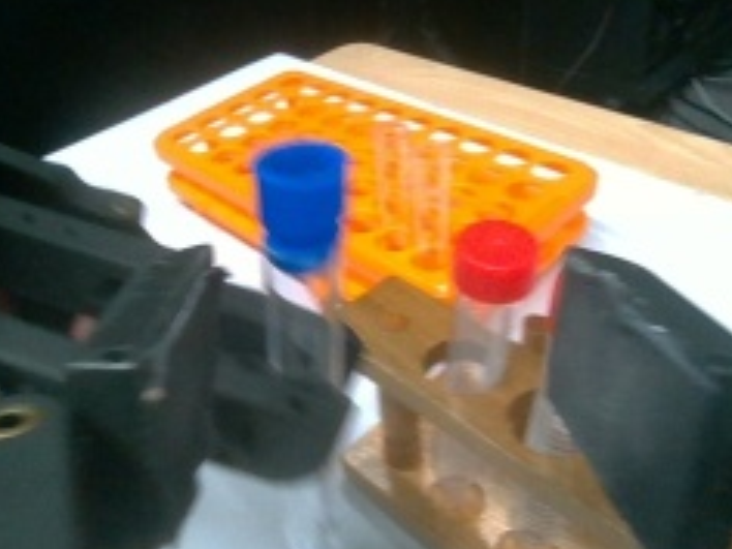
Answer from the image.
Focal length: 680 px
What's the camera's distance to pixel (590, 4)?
Close to 1.466 metres.
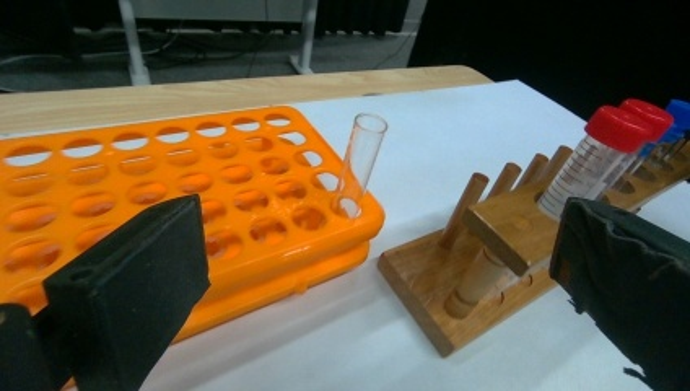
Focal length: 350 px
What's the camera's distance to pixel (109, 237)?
Close to 0.065 metres.
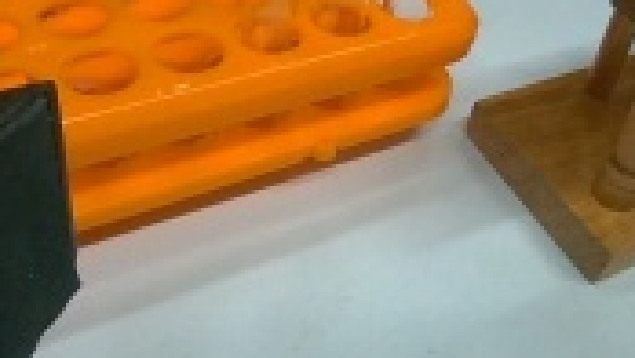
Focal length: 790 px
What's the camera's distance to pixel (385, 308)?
Close to 0.217 metres.
